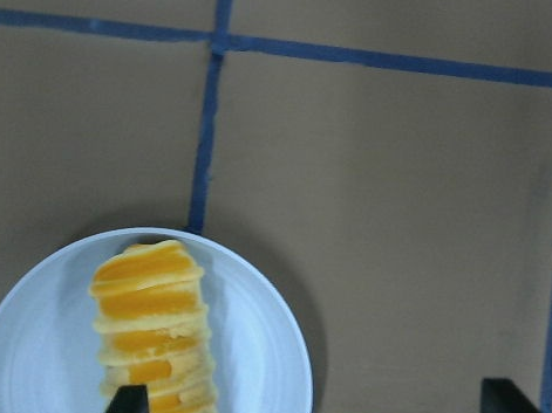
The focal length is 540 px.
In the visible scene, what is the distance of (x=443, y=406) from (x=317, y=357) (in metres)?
0.091

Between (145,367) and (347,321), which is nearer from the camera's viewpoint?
(145,367)

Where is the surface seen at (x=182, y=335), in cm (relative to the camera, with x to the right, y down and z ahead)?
(-5.3, 7.3, 31.0)

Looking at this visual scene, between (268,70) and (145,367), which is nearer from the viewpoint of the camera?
(145,367)

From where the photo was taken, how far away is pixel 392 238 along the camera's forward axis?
14.04 inches

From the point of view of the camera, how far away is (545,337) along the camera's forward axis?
36.6cm

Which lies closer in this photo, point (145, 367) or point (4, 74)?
point (145, 367)

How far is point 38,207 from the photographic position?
13.57 inches

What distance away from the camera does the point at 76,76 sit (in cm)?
34.0

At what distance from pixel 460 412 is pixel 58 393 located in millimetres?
263

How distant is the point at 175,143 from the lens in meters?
0.346

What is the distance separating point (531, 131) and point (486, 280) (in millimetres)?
102

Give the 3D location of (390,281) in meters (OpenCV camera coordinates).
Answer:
(0.075, 0.049, 0.358)

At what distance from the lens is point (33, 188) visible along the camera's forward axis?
34.4 centimetres

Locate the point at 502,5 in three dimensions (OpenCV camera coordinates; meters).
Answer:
(0.146, -0.131, 0.351)

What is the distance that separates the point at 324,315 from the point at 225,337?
6.5 cm

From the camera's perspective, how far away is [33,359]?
0.342 metres

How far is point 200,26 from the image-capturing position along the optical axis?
0.341 m

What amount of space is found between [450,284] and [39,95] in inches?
11.48

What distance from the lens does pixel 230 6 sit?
342 millimetres

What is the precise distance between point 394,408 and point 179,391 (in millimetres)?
147
